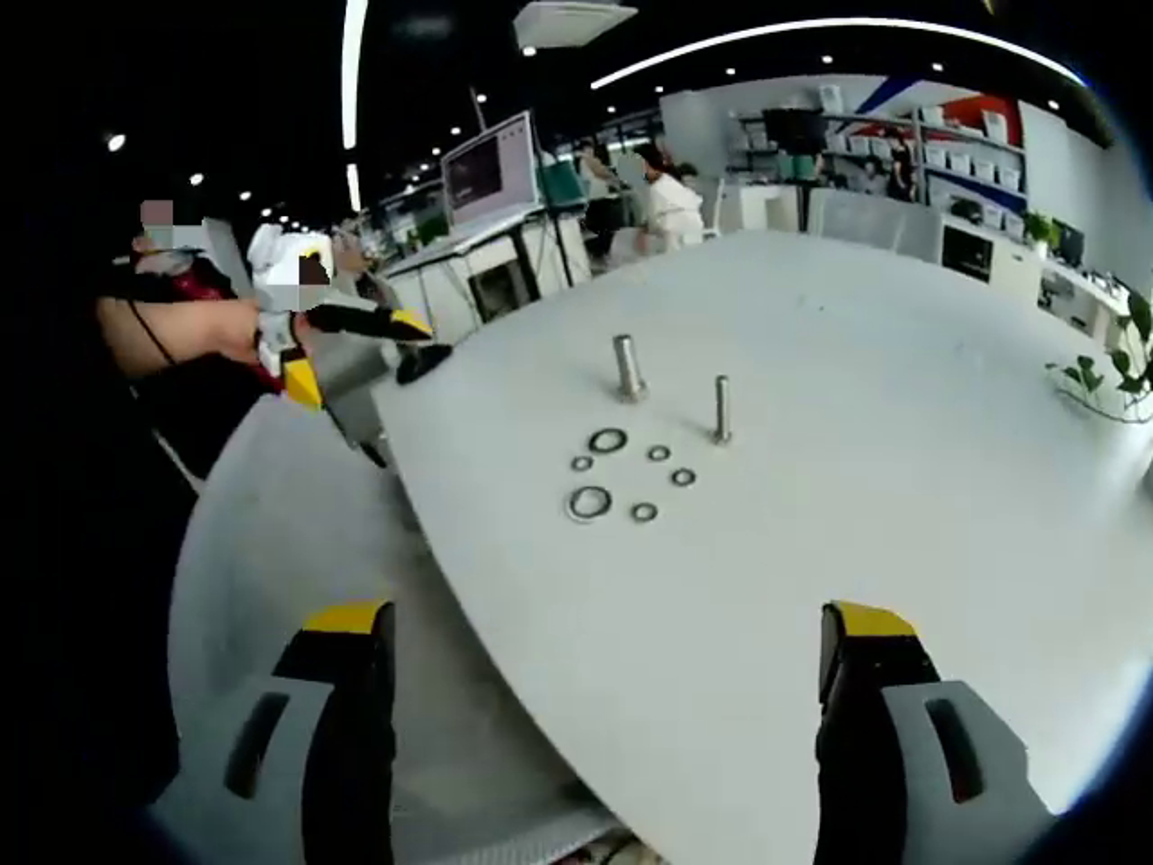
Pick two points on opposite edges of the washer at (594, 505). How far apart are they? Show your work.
Physical span ≈ 3.5 cm
Edge pixels: (566, 505), (611, 505)
Span in the image = 611 - 566 = 45 px
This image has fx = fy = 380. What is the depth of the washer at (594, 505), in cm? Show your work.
Depth = focal length × physical span / span in the image = 380 × 3.5 / 45 = 29.6 cm
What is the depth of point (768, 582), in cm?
20.1
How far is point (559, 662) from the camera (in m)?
0.194
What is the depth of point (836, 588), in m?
0.182
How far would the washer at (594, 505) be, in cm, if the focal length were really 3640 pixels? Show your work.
Depth = focal length × physical span / span in the image = 3640 × 3.5 / 45 = 283.1 cm
